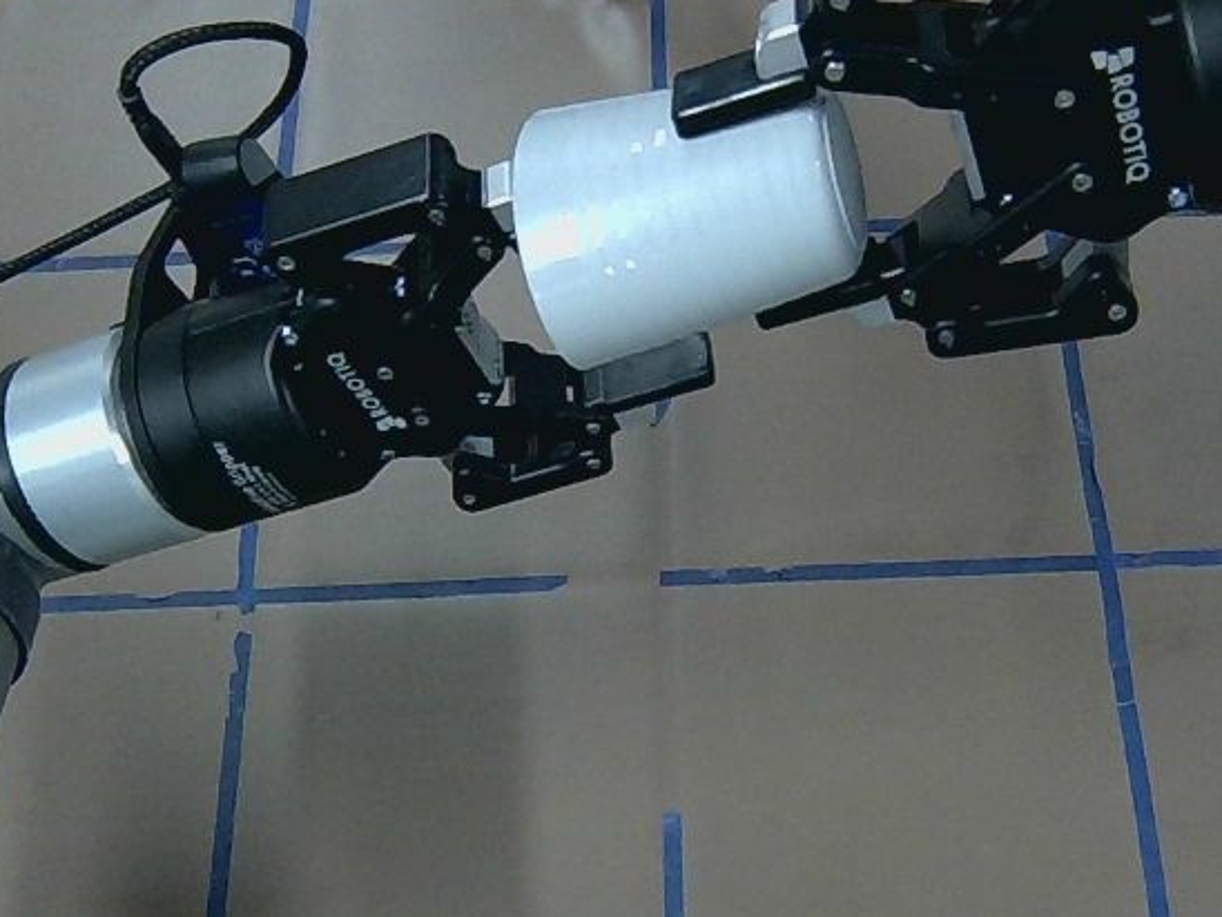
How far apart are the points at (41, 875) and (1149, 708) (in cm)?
60.0
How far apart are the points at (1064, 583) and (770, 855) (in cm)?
22.7
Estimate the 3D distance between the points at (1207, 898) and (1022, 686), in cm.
14.2
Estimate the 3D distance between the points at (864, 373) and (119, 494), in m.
0.539
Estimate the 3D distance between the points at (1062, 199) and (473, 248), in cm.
16.6
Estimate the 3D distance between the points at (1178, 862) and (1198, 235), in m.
0.395
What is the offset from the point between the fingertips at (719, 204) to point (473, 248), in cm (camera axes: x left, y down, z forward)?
7.1, 0.9, 1.6
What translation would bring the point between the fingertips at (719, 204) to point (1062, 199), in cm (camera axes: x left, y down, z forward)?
-8.8, 0.7, -3.1
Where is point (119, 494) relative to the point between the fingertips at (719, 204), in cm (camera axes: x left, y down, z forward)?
19.0, 7.7, 6.4
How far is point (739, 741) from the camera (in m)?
0.840
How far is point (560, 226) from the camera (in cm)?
41.8
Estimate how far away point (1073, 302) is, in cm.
44.1
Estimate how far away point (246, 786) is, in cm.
84.5
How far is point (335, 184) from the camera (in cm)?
45.5
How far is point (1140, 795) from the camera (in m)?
0.819
